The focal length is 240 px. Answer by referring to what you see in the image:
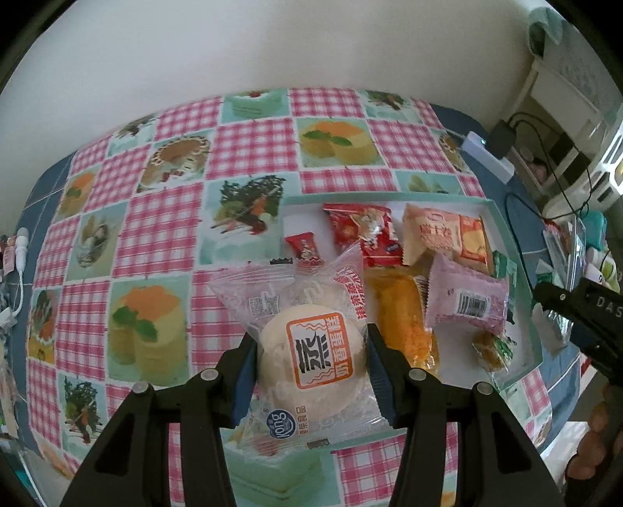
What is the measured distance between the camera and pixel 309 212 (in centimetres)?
25.3

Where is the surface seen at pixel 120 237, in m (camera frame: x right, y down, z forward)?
(-0.250, -0.040, 0.241)

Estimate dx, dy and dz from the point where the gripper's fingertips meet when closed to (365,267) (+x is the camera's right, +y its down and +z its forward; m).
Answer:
(0.048, -0.035, 0.073)

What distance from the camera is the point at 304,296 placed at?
0.104 m

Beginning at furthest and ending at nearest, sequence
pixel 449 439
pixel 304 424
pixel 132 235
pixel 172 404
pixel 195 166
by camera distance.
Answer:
pixel 195 166
pixel 132 235
pixel 449 439
pixel 304 424
pixel 172 404

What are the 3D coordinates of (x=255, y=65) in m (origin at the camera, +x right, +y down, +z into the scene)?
(-0.103, -0.376, 0.317)

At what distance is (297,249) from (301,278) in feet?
0.386

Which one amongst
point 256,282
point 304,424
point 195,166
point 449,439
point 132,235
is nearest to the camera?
point 304,424

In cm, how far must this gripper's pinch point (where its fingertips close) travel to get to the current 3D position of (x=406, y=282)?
9.8

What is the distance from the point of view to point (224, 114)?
324mm

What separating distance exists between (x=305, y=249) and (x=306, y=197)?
55 millimetres

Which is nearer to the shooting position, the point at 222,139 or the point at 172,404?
the point at 172,404

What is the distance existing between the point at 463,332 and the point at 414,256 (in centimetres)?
10.6

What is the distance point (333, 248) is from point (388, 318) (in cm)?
9.1

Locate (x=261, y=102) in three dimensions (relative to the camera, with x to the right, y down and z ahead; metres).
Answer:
(-0.083, -0.281, 0.332)

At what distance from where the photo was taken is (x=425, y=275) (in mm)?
194

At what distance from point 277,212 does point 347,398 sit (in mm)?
212

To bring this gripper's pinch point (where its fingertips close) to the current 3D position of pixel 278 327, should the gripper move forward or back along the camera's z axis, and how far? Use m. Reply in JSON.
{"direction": "back", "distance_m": 0.036}

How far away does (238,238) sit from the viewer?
24.6cm

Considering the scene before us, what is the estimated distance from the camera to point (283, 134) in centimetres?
31.4

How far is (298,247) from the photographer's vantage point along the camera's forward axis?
227 millimetres

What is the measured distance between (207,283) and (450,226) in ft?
0.800

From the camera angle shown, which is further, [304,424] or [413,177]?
[413,177]

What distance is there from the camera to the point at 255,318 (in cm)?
10.1

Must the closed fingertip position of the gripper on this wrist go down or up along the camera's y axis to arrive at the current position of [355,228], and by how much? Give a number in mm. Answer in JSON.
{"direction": "up", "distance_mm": 72}

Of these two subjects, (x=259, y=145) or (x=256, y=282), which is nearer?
(x=256, y=282)

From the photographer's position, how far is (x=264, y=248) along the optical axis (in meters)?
0.242
